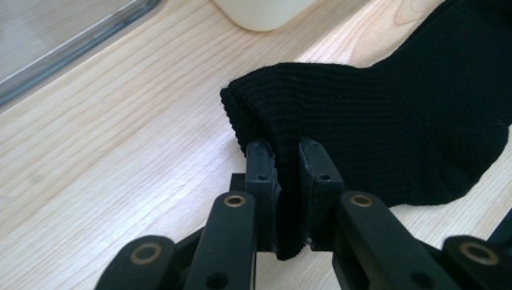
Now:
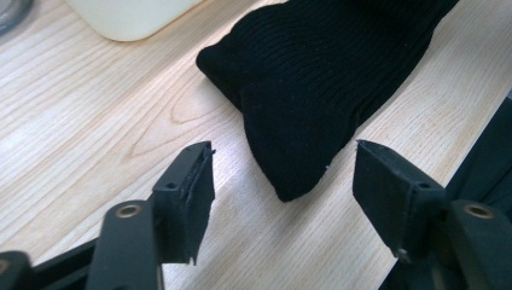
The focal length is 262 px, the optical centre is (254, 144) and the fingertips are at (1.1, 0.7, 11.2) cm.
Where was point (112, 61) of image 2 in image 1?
[244, 48]
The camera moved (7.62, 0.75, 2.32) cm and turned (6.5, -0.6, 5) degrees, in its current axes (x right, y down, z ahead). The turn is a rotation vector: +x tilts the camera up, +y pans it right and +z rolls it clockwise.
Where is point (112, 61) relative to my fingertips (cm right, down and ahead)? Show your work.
Match in image 1: (244, 48)
Lens distortion: small
Without the rotation = (244, 48) rotated by (-6.5, 0.6, -5) degrees = (240, 82)
Shift in x = 240 - 112 = 128 px
Pixels from centre = 240 - 254 = -14 px
Depth = (focal length × move right - pixels from centre × move ahead) / shift = (262 × 7.62 - (-14) × 2.32) / 128 = (1996.44 - (-32.48)) / 128 = 2028.92 / 128 = 15.9 cm
Right of the camera = (x - centre x) × depth / focal length = (112 - 254) × 15.9 / 262 = -8.6 cm
Down from the camera = (y - centre y) × depth / focal length = (61 - 144) × 15.9 / 262 = -5.0 cm
From the fingertips = (right, down, depth) - fingertips = (-8.6, -5.0, 15.9) - (1.1, 0.7, 11.2) = (-9.7, -5.7, 4.7) cm
If I closed now, would that point be between the fingertips? no
